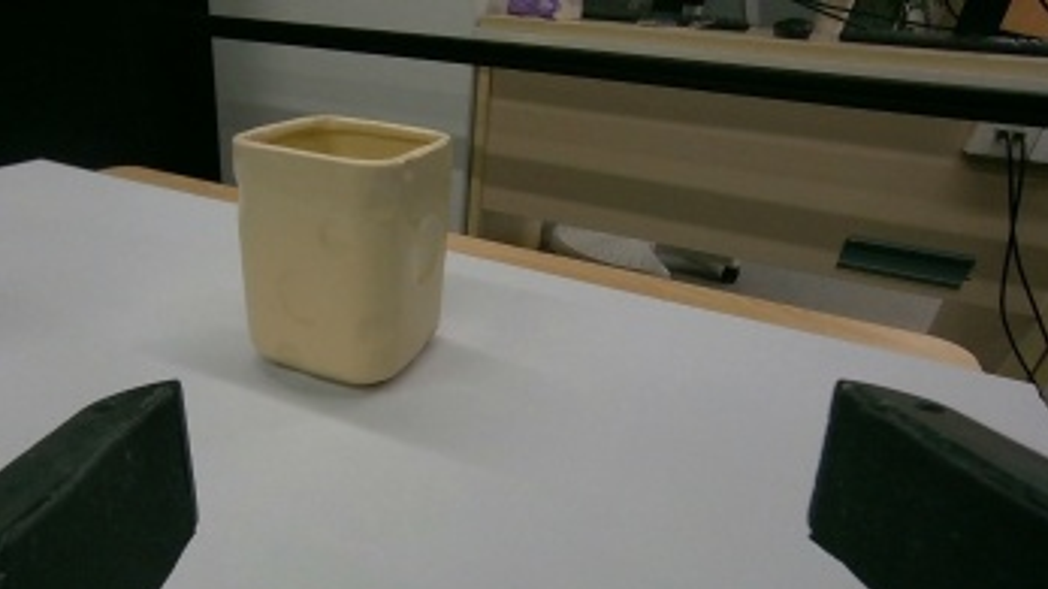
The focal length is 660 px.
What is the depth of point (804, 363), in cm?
36.3
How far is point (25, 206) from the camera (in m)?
0.522
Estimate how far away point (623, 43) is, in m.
1.261
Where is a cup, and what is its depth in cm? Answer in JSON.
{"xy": [342, 176], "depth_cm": 26.1}
